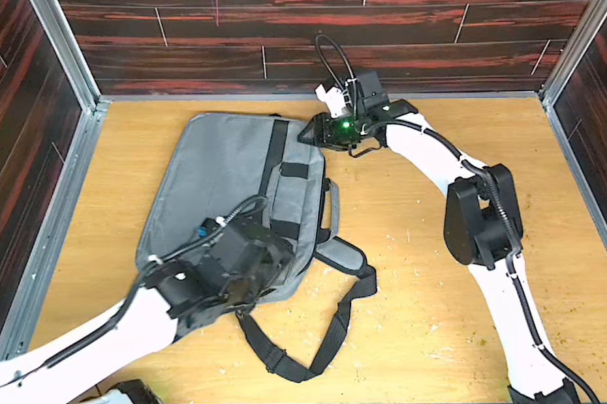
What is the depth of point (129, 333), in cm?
50.2
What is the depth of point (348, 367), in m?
0.826
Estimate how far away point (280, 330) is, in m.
0.864
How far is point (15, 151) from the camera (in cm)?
94.0
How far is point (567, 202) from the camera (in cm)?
103.0
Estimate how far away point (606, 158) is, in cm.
104.2
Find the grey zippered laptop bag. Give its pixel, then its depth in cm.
(198, 163), 103.2 cm
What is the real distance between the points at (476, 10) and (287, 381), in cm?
84.1
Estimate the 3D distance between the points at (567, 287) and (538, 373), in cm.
32.1
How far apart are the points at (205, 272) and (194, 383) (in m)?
0.314
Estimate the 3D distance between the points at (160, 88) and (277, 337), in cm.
70.4
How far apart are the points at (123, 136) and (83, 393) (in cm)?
73.4
